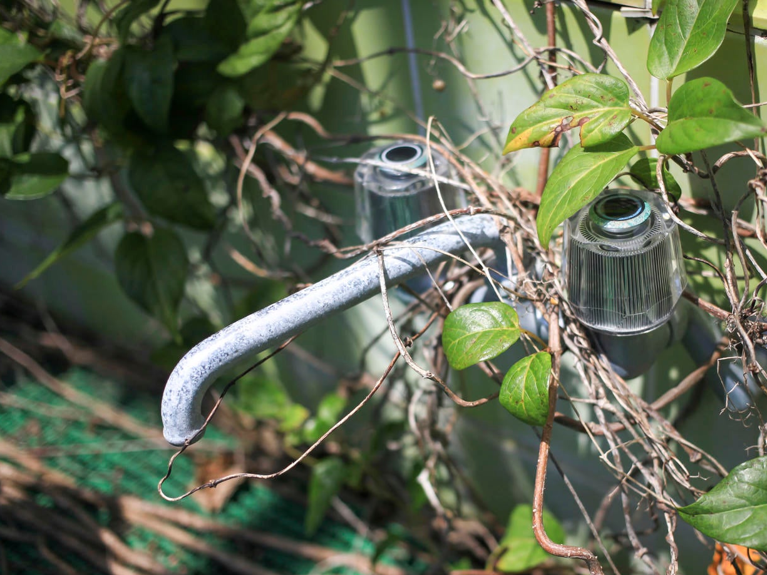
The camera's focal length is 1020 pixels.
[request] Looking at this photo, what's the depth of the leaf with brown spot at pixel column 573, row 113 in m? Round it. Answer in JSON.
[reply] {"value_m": 0.42}
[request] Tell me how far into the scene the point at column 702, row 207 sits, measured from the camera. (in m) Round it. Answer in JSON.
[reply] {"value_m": 0.46}
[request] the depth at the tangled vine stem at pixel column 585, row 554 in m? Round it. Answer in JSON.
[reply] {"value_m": 0.39}
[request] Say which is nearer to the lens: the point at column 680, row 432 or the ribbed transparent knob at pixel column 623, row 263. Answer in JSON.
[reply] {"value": "ribbed transparent knob at pixel column 623, row 263"}
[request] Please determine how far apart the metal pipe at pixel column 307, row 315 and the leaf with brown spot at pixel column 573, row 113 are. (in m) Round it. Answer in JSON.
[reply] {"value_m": 0.14}
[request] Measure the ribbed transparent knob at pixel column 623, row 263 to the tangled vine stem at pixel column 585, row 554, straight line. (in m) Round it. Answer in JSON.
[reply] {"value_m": 0.12}
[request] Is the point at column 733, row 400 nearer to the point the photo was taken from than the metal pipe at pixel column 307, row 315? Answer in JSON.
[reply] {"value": false}
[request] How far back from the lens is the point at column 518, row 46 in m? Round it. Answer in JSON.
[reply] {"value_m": 0.51}
